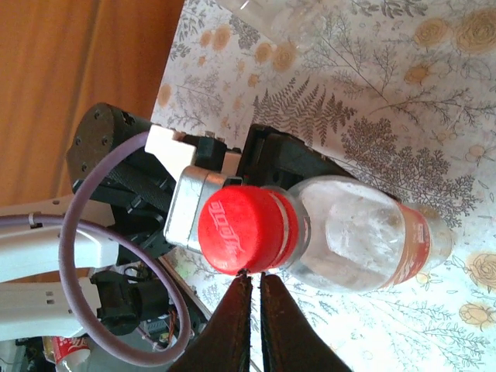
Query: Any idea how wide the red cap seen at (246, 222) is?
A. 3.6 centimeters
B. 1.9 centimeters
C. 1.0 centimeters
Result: A
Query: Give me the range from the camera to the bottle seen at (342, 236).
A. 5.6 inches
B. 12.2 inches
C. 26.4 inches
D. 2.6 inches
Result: A
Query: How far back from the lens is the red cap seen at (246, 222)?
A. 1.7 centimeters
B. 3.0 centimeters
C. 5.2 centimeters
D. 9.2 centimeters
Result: D
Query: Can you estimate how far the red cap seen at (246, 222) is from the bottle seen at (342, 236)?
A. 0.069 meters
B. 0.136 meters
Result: A
